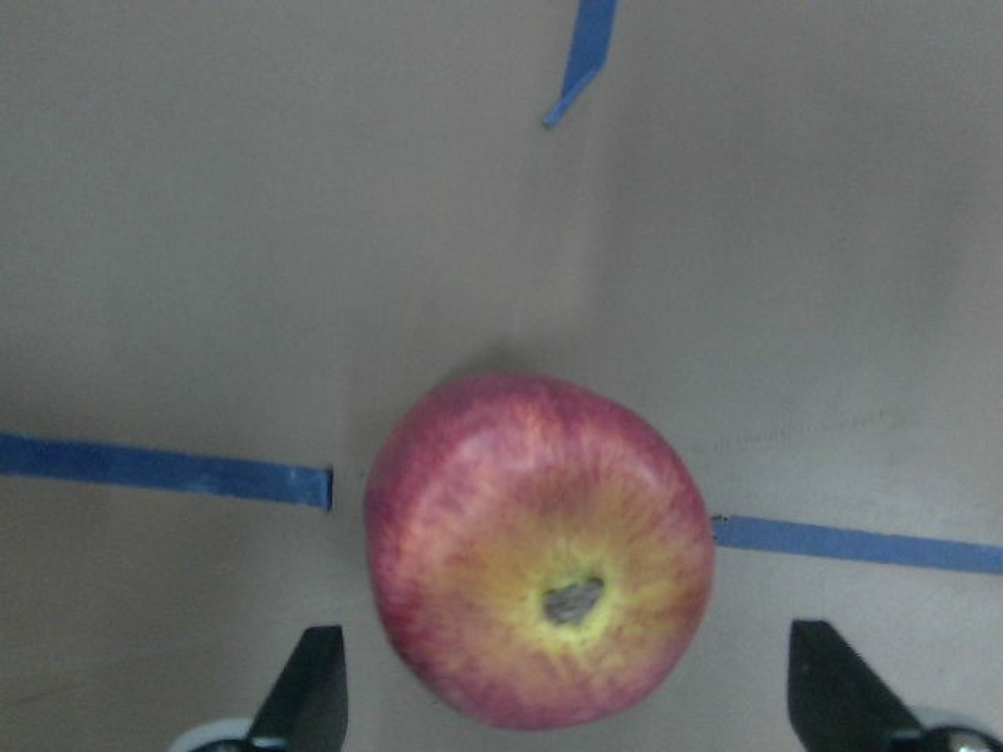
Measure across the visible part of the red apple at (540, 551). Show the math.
Actual span ≈ 7.5 cm
Opposite edges: (369, 551), (712, 551)
Apparent span = 712 - 369 = 343 px
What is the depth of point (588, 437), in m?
0.147
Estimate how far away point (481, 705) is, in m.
0.151
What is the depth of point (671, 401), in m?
0.207
